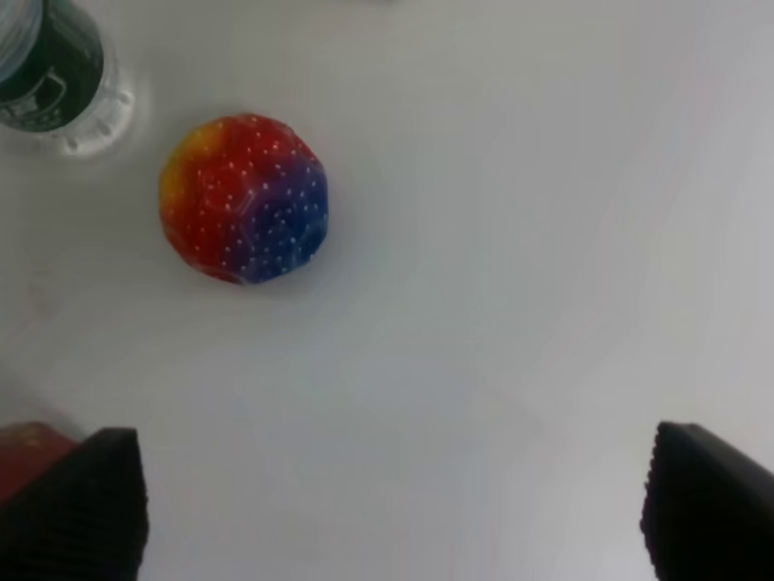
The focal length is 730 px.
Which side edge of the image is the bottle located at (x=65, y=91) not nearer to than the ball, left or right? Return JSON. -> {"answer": "right"}
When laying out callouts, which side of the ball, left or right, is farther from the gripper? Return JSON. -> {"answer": "left"}
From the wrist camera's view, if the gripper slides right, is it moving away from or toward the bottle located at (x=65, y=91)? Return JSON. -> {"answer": "away from"}
